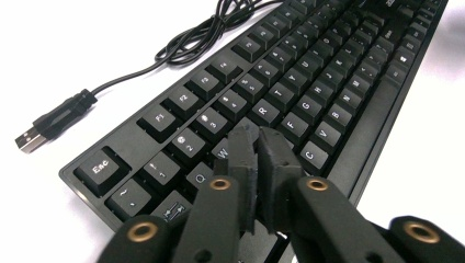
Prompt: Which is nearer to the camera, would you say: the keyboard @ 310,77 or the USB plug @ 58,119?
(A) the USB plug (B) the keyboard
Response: A

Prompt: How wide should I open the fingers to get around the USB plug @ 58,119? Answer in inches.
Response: 0.5 in.

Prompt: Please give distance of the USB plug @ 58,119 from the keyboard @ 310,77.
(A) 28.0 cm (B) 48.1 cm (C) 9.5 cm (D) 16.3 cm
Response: D

